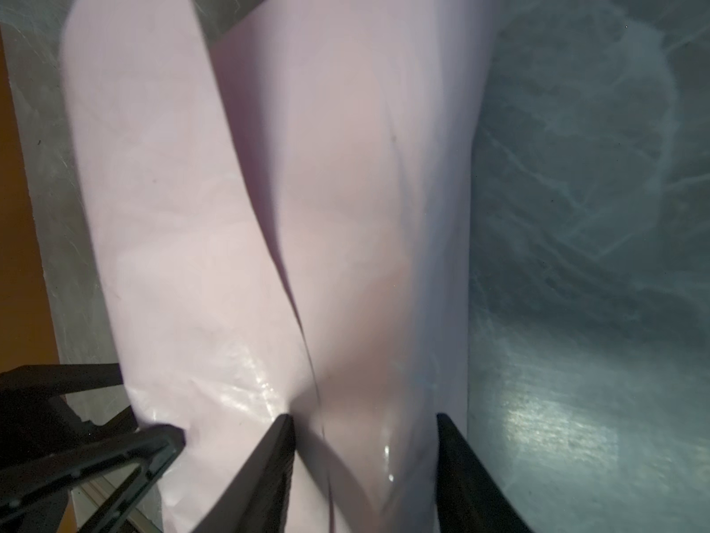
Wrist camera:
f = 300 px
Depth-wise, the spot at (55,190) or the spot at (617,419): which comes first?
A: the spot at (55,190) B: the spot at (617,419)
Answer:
B
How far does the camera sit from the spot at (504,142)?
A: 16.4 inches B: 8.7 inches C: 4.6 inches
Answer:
C
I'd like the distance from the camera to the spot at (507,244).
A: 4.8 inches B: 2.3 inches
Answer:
A
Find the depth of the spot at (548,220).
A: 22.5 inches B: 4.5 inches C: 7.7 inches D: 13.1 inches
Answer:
B
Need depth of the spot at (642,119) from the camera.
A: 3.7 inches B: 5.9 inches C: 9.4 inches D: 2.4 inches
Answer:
A
